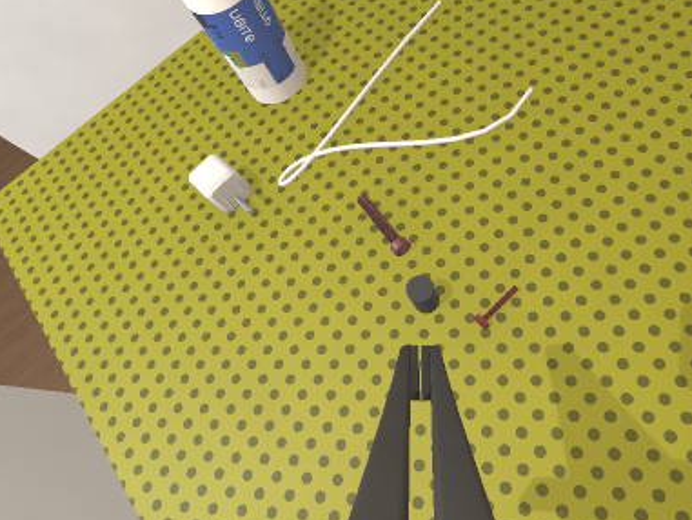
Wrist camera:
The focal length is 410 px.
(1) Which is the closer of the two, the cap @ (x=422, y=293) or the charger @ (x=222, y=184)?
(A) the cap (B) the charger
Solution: (A)
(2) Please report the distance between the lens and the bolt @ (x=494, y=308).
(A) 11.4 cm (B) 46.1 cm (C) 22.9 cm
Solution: (C)
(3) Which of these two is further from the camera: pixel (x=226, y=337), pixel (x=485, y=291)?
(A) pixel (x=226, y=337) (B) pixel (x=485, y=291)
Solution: (A)
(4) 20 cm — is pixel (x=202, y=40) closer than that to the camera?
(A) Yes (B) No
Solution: (B)
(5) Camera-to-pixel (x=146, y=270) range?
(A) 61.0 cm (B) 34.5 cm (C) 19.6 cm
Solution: (B)
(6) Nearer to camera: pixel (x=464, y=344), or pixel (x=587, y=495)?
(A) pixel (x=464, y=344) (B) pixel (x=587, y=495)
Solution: (B)
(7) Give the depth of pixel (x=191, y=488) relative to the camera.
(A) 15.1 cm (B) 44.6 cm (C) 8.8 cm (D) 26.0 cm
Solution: (D)
